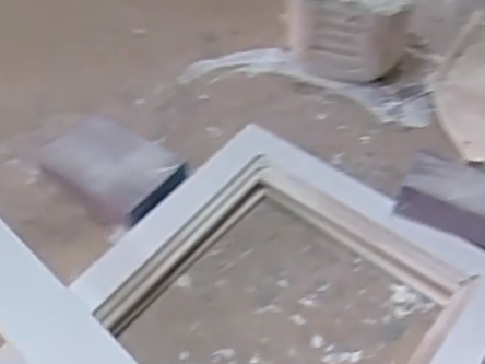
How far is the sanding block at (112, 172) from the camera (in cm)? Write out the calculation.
Opposite edges: (67, 127), (160, 202)
Physical span ≈ 9.6 cm
Span in pixels = √((160 - 67)² + (202 - 127)²) = 119 px
Focal length ≈ 690 px
Distance from the camera = focal length · physical span / span in pixels = 690 · 9.6 / 119 = 55.7 cm
